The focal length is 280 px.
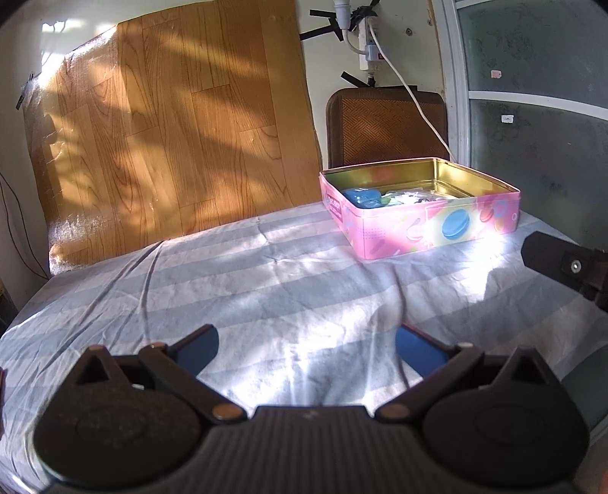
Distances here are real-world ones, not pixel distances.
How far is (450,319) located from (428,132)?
2.015ft

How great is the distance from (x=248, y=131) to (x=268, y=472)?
26.12 inches

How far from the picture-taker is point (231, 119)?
56.9 centimetres

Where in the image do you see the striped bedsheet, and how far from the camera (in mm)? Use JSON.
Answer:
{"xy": [266, 288], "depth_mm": 353}

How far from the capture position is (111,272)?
1.529 ft

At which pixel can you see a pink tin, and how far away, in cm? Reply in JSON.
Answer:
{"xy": [429, 230], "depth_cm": 37.1}

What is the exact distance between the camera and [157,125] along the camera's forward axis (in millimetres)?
519

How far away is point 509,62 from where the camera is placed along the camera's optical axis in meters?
0.409

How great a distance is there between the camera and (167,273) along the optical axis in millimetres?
426

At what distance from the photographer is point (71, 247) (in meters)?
0.533

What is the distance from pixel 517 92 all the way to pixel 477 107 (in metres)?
0.151

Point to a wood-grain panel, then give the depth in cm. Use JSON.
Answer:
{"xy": [171, 136], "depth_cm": 54.4}

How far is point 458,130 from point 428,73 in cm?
18.8

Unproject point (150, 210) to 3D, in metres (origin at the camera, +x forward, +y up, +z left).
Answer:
(0.598, 0.123, 0.387)

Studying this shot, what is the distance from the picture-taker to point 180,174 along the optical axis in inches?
23.36

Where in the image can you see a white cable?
(419, 110)

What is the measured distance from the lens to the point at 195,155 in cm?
58.5

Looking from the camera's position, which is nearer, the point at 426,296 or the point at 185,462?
the point at 185,462

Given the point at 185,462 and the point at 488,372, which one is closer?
the point at 185,462

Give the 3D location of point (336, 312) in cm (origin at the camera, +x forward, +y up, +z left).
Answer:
(29.9, -5.5, -2.8)

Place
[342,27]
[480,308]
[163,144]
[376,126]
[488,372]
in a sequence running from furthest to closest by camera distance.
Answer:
[376,126] > [163,144] > [342,27] > [480,308] > [488,372]
